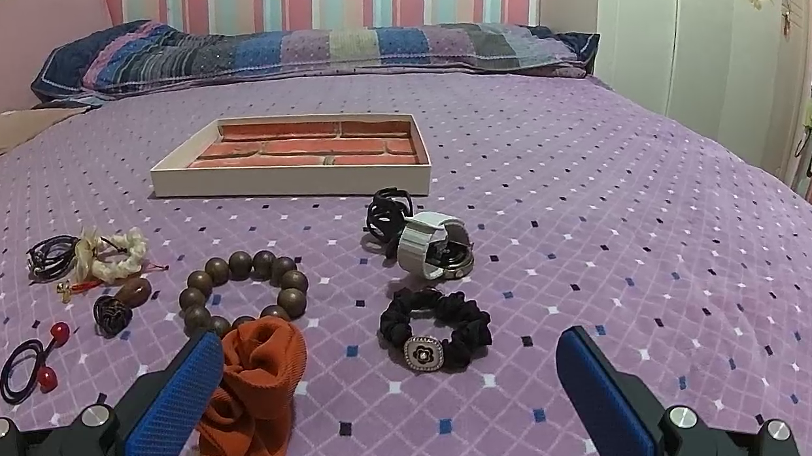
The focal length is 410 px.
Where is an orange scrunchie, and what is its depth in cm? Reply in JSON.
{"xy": [246, 423], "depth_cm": 15.6}
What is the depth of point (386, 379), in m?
0.216
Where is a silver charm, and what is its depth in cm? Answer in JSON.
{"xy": [424, 355], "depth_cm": 21.8}
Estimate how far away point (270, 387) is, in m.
0.149
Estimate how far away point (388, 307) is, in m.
0.257
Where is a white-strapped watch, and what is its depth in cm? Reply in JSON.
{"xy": [424, 228], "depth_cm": 26.9}
